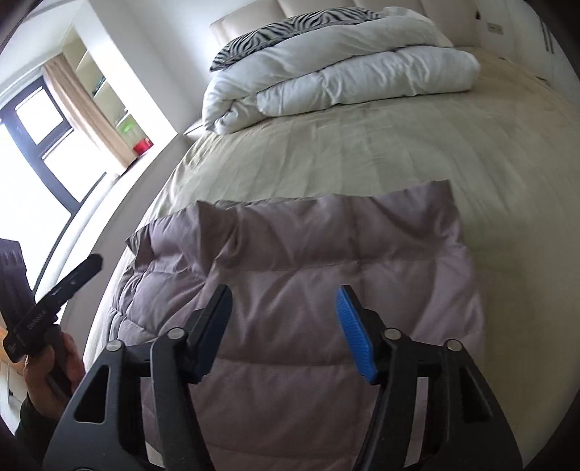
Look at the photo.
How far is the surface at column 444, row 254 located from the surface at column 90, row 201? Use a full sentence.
In the real scene, the surface at column 444, row 254 and the surface at column 90, row 201 are separated by 2.485 m, point to point.

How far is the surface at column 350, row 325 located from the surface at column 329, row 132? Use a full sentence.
In the real scene, the surface at column 350, row 325 and the surface at column 329, row 132 are separated by 0.501 m, point to point.

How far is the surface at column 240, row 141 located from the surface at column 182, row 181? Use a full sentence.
In the real scene, the surface at column 240, row 141 and the surface at column 182, row 181 are separated by 0.220 m, point to point.

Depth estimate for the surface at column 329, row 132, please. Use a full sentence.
The z-distance from the camera to the surface at column 329, row 132 is 0.496 m.

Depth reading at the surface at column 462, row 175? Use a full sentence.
The depth of the surface at column 462, row 175 is 0.270 m.

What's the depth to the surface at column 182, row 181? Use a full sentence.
The distance between the lens and the surface at column 182, row 181 is 0.646 m.

